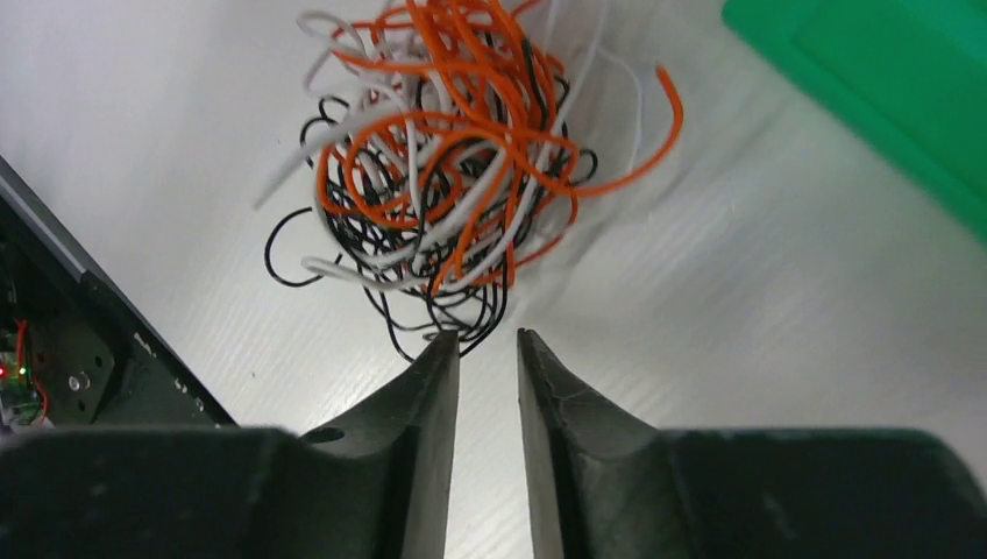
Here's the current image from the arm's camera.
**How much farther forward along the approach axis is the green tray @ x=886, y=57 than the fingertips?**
12 mm

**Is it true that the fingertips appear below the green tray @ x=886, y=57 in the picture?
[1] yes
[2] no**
[1] yes

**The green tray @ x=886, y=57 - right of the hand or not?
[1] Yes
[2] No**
[1] Yes

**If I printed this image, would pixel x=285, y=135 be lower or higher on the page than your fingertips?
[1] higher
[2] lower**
[1] higher

